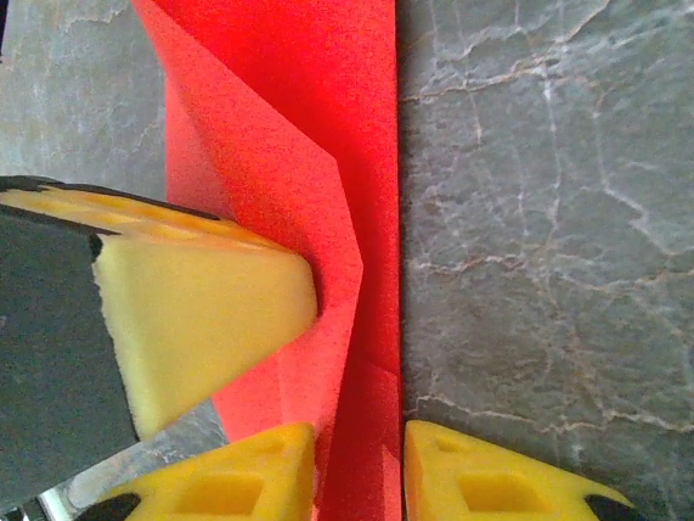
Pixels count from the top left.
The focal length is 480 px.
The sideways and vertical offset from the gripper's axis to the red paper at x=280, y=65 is 1.8 cm to the left and 6.6 cm up.
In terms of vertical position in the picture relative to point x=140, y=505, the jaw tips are further up.
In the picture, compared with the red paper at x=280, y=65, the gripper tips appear lower.
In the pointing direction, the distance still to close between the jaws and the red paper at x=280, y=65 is 4.3 cm.
